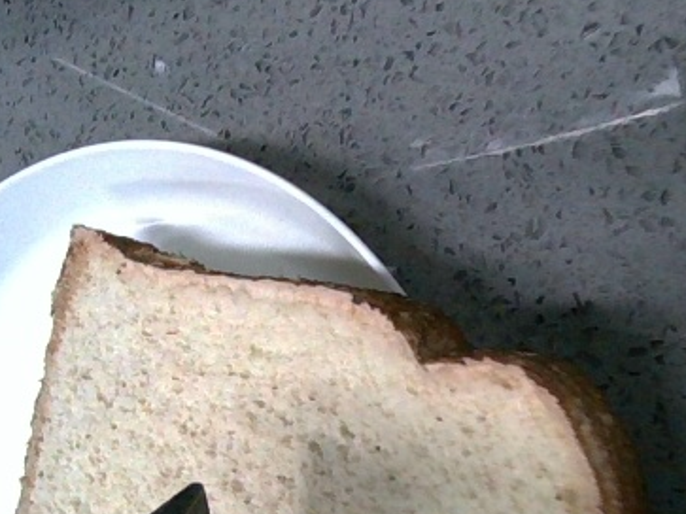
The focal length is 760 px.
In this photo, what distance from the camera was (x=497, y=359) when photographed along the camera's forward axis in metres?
0.097

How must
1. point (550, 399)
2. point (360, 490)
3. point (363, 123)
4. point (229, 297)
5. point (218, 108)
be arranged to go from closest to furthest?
point (550, 399)
point (360, 490)
point (229, 297)
point (363, 123)
point (218, 108)

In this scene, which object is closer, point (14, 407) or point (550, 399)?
point (550, 399)

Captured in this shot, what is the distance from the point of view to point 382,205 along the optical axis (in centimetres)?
15.6

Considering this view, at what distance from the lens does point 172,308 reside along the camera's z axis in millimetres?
145

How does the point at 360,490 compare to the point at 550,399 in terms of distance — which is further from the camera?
the point at 360,490

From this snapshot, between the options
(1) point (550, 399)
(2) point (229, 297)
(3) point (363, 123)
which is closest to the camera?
(1) point (550, 399)

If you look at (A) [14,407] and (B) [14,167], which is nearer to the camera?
(A) [14,407]

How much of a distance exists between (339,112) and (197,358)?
2.42 inches

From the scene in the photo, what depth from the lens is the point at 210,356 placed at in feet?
0.450

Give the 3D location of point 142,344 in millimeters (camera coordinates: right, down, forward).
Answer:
(-38, 17, 151)

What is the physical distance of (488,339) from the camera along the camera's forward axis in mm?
138

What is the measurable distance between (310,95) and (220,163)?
0.100 feet

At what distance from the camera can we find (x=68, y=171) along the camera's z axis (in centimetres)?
17.7

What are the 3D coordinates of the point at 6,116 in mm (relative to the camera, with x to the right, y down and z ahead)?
(-91, -38, 225)

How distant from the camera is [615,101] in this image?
13.5cm

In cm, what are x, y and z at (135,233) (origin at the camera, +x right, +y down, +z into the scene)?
(-4.6, -0.5, 17.6)

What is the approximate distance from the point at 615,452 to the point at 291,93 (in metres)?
0.113

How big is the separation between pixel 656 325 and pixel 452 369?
0.045m

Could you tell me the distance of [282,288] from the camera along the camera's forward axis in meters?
0.124

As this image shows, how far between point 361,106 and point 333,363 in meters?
0.068

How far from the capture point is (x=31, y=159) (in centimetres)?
21.6

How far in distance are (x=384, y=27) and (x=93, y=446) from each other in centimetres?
10.6
